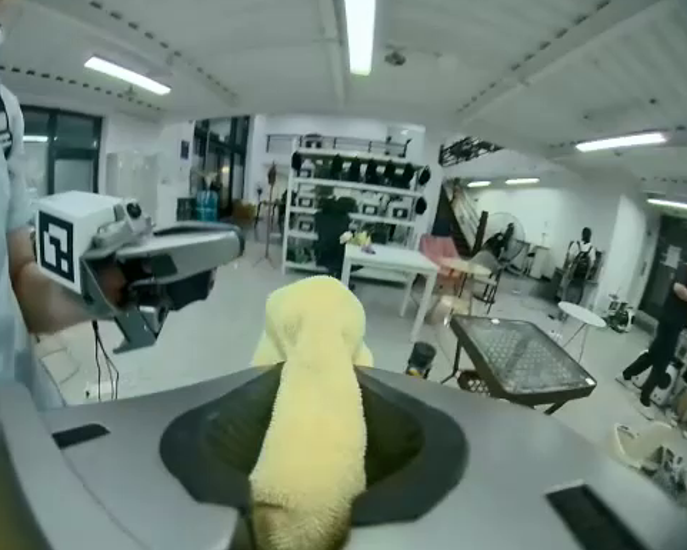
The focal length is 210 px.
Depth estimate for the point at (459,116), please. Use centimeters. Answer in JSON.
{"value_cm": 284.7}
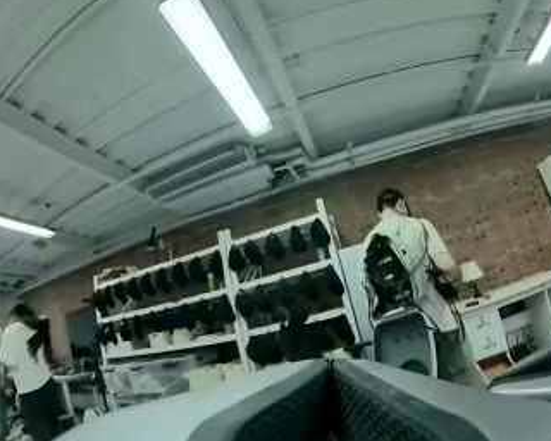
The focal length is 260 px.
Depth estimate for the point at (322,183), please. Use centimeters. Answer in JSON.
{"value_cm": 310.5}
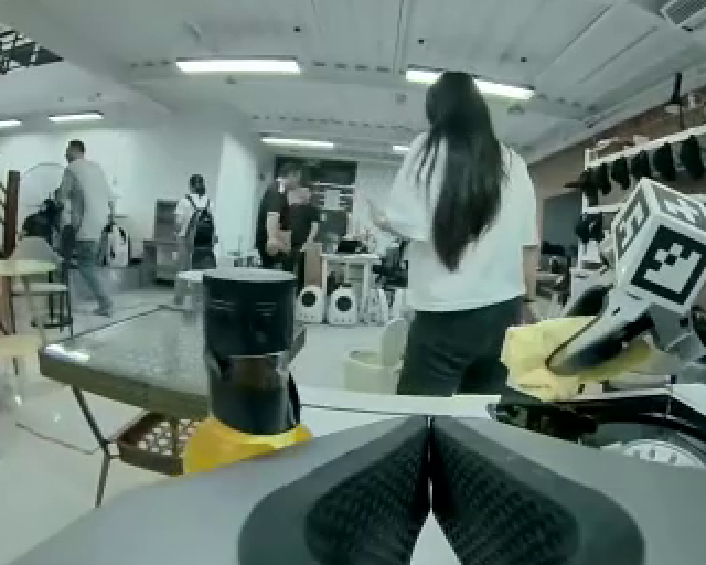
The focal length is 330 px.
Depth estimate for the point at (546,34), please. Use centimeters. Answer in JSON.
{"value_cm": 209.3}
